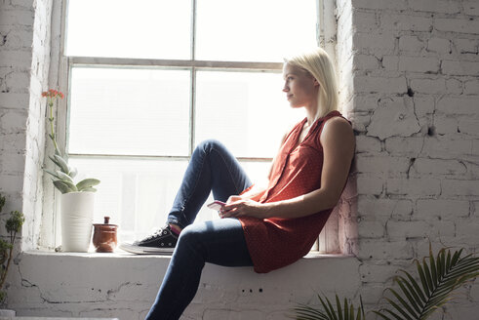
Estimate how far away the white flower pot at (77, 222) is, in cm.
225.8
